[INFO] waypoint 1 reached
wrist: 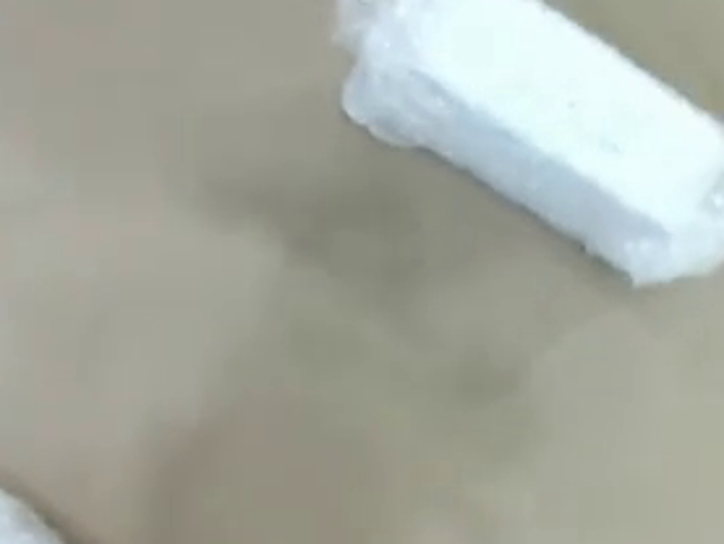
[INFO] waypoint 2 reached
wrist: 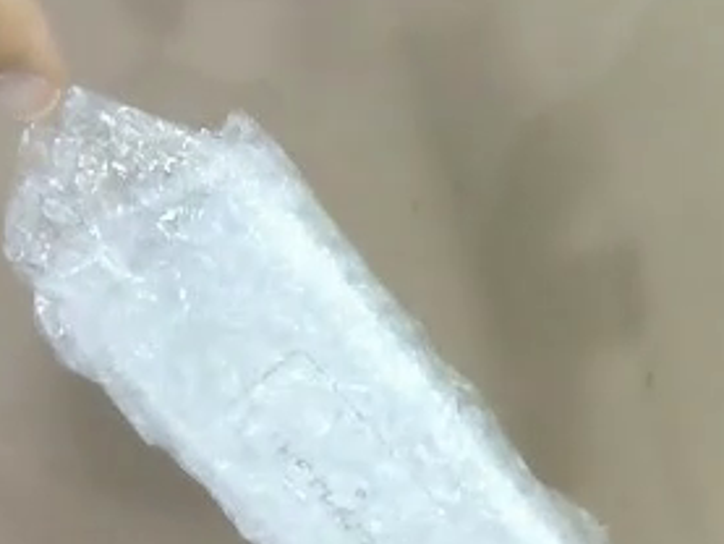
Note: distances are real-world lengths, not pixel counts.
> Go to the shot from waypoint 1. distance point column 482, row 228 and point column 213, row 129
13 centimetres
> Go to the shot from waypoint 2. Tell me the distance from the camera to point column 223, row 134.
18 centimetres
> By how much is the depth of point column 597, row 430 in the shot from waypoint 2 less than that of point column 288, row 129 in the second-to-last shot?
13 centimetres
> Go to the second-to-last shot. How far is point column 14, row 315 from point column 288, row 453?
14 centimetres
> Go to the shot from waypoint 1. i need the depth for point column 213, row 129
42 centimetres
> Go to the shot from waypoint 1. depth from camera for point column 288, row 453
40 centimetres
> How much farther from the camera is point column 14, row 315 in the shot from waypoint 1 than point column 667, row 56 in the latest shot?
13 centimetres
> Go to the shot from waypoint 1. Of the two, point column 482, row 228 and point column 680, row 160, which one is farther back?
point column 482, row 228
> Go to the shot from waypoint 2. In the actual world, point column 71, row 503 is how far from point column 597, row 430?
16 centimetres
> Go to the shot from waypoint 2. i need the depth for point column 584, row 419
28 centimetres
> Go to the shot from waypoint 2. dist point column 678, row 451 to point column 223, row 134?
19 centimetres
